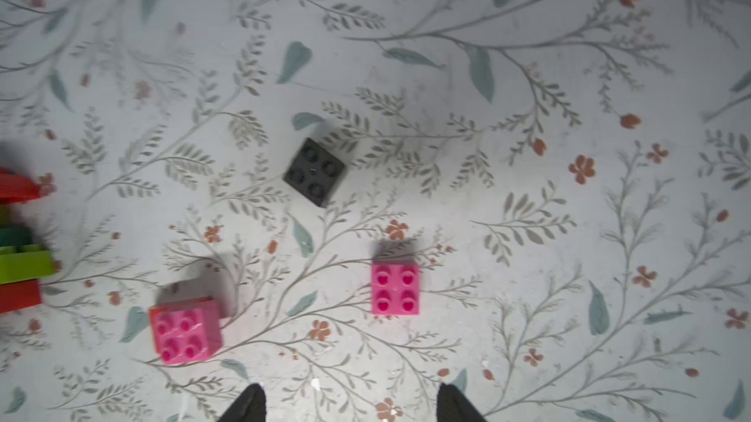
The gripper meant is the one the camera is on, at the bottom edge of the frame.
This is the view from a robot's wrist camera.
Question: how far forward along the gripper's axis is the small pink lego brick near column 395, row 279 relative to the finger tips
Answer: The small pink lego brick near column 395, row 279 is 9.2 cm ahead.

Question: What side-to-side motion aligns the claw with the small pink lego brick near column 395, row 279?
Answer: About 2.6 cm to the right, I think.

